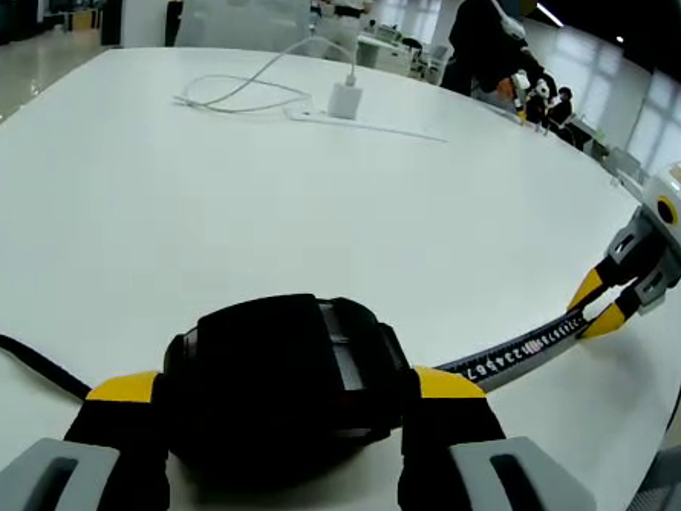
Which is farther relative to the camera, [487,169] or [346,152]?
[487,169]

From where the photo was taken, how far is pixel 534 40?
4228 millimetres

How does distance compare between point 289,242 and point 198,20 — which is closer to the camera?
point 289,242

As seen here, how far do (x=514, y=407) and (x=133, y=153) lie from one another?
40.0cm

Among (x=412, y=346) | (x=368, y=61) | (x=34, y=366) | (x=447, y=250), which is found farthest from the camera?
(x=368, y=61)

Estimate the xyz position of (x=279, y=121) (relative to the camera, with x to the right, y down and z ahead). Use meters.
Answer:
(-0.082, -0.184, 0.414)

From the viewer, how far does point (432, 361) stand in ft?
0.637

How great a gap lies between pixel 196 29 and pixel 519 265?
1.096m

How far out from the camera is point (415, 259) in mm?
267

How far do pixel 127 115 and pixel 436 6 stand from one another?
6674mm

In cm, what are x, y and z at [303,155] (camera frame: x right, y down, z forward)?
(-4.0, -11.3, 35.3)

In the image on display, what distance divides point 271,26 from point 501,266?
1064 millimetres

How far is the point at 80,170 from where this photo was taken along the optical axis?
0.228 metres

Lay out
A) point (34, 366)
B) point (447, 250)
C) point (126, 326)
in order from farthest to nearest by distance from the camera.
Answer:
point (447, 250) → point (126, 326) → point (34, 366)

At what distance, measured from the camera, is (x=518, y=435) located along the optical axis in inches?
6.42

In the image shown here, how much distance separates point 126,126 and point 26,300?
273 mm

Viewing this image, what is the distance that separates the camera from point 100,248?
17.8 centimetres

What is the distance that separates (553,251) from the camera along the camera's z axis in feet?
1.165

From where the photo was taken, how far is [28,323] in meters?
0.119

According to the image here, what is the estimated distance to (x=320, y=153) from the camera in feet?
1.202

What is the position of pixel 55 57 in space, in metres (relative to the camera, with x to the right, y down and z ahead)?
(-3.803, -2.650, 2.459)

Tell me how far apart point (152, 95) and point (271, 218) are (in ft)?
1.154
